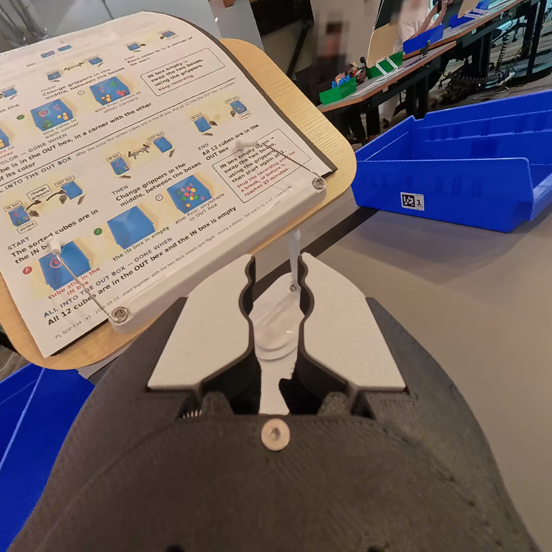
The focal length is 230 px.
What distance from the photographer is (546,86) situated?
2.31 meters

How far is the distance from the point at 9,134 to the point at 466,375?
0.47 meters

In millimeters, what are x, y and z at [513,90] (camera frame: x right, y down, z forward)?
(2640, -2062, 2569)

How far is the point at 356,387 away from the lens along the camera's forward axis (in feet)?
0.20

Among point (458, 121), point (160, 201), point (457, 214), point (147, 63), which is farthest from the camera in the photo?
point (458, 121)

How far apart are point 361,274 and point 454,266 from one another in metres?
0.12

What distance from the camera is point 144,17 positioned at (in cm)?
31.9

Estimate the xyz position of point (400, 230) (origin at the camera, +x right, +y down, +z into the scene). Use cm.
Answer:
(21.1, -7.8, 39.3)

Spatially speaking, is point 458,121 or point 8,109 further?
point 458,121

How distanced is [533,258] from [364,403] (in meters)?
0.35

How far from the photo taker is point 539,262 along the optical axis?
0.26 meters

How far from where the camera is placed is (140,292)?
167 millimetres

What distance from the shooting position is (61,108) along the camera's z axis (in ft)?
0.73

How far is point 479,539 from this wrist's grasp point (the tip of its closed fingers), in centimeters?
12.3

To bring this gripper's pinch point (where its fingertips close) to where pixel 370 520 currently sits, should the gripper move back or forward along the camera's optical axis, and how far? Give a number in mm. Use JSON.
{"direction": "back", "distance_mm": 105}

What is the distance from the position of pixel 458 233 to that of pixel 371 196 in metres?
0.17

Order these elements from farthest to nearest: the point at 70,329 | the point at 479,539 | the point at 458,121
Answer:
1. the point at 458,121
2. the point at 70,329
3. the point at 479,539

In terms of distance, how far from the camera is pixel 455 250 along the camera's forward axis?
0.32 metres

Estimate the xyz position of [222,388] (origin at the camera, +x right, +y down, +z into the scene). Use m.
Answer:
(-0.016, 0.032, 0.067)

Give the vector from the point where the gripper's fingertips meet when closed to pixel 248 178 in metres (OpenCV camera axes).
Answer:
(-0.027, -0.083, 0.078)

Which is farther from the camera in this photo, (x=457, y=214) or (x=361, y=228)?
(x=361, y=228)

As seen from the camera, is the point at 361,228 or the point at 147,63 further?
the point at 361,228

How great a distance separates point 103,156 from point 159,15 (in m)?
0.26

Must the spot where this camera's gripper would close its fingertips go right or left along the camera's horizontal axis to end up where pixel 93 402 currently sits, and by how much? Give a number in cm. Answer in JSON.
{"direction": "left", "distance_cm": 4.7}

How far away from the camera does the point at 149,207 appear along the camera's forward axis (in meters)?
0.20

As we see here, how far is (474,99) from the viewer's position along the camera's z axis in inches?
109.91

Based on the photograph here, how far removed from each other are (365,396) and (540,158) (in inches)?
21.59
